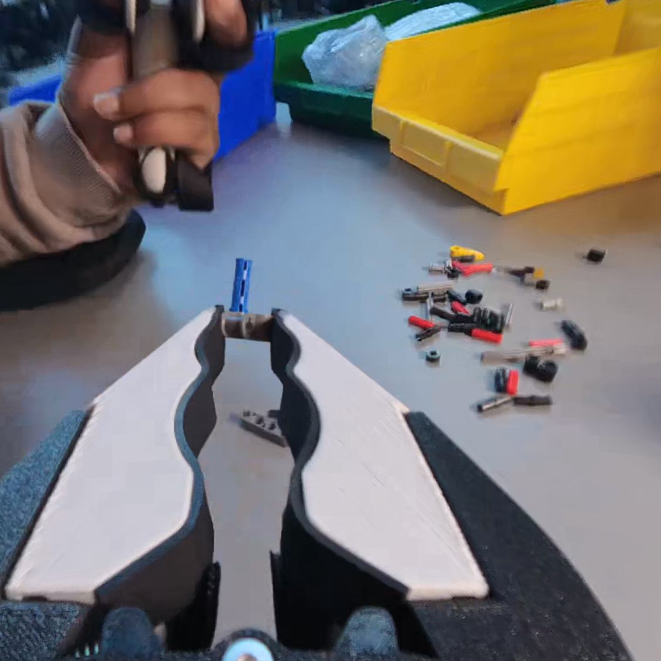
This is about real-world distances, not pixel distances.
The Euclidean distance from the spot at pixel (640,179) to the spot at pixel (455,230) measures seventeen centimetres.
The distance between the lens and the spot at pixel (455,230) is forty centimetres.
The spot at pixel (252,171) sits fifty-five centimetres from the camera.
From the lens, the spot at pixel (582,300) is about thirty-two centimetres away.
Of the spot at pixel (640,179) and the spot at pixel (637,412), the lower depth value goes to the spot at pixel (637,412).
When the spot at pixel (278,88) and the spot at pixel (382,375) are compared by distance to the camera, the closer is the spot at pixel (382,375).
